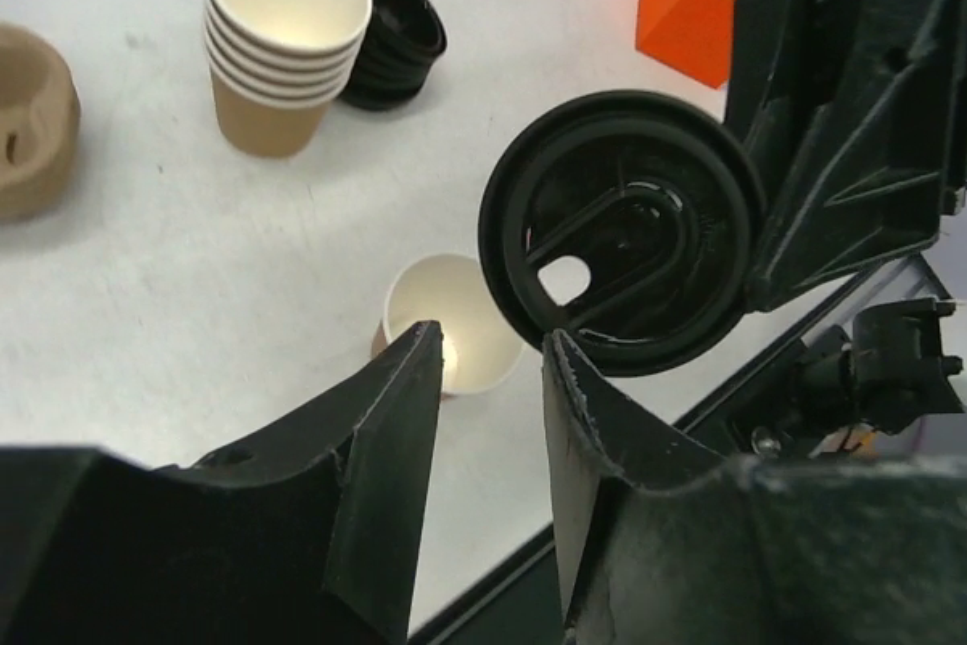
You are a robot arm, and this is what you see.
[request] If someone denied that the lid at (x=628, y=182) is nearer the camera than the brown pulp cup carrier, would they be wrong or right?
[reply] wrong
[request] To check whether a tray fits between them, you run a ruler from the brown pulp cup carrier toward the lid. Which way in the picture does it point, right or left?
[reply] right
[request] With pixel columns counted from the left edge, is the centre column minus the brown pulp cup carrier's column positive or negative?
[reply] positive
[request] When painting this scene from back to front, would the brown pulp cup carrier be painted after the lid?
[reply] no
